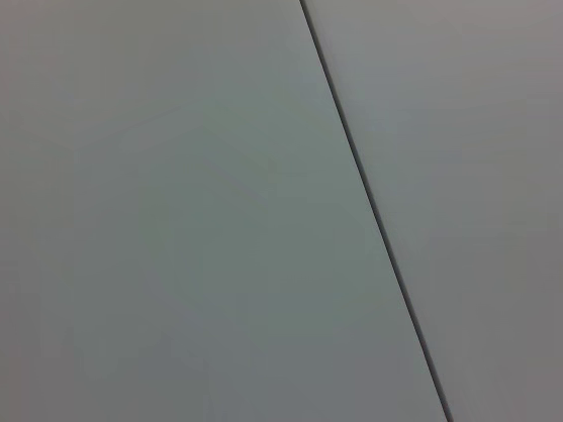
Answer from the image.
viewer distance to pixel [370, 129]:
40.7 centimeters.
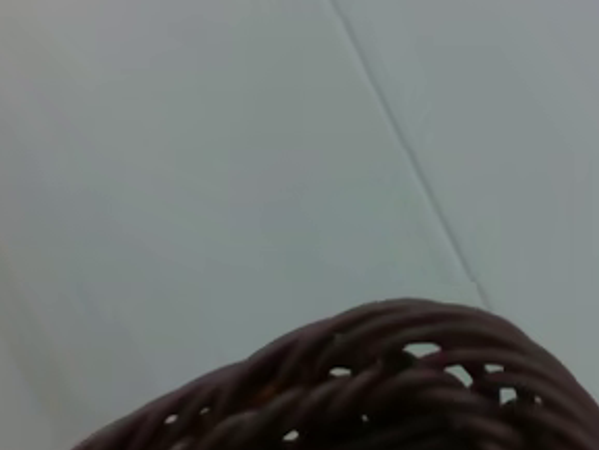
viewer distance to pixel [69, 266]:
93.2 centimeters.
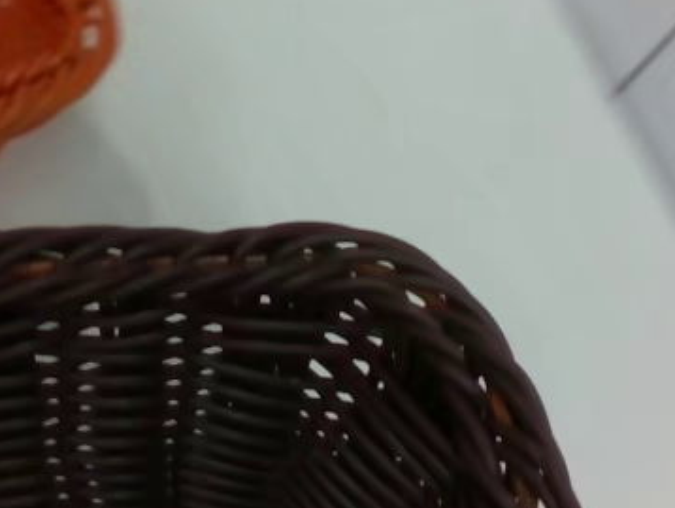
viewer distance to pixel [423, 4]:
50.5 centimeters.
